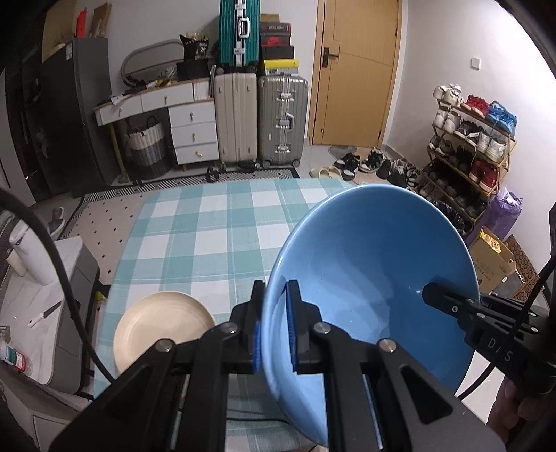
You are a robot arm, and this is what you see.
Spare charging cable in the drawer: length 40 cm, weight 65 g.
depth from camera for the big bowl @ (375, 277)
6.8 inches
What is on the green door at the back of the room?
The door at the back is not green; it is light brown, like wood.
Let me know the depth of the spot @ (215, 222).
21.1 inches
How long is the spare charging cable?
The spare charging cable is 40 cm long.
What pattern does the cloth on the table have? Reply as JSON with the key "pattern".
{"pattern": "checked"}
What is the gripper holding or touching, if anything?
A blue bowl
